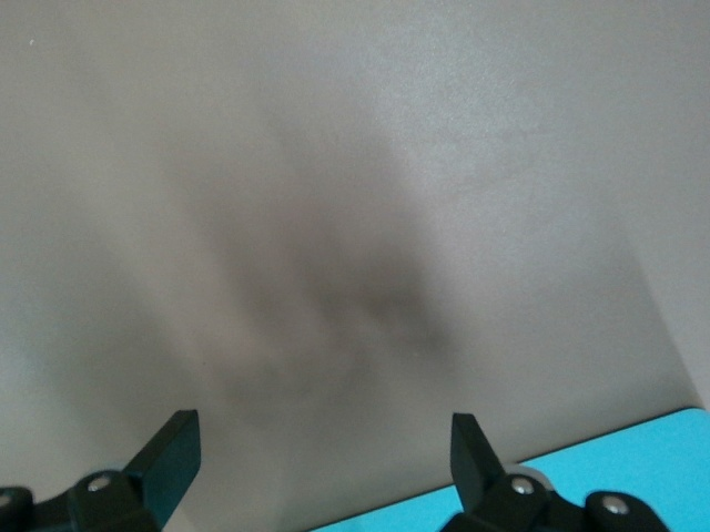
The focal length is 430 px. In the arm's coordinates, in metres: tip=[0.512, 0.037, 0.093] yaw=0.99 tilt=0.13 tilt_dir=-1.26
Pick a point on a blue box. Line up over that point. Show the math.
Blue box: pixel (621, 460)
Going straight down, the gripper lands at: (351, 331)
Gap right in the picture ~ 0.166 m
Gap up in the picture ~ -0.080 m
Picture right, in the arm's axes = (cos(yaw), sin(yaw)) = (cos(0.99), sin(0.99)) = (0.549, 0.836)
Picture up, in the arm's axes = (-sin(yaw), cos(yaw)) = (-0.836, 0.549)
Move = gap right * picture right + gap up * picture up = 0.166 * (0.549, 0.836) + (-0.080) * (-0.836, 0.549) = (0.158, 0.095) m
New position = tip + move = (0.512, 0.037) + (0.158, 0.095) = (0.670, 0.132) m
Length of the move = sqrt(0.158**2 + 0.095**2) = 0.184 m
Lined up before moving (within 0.02 m)? 0.184 >= 0.02, so no
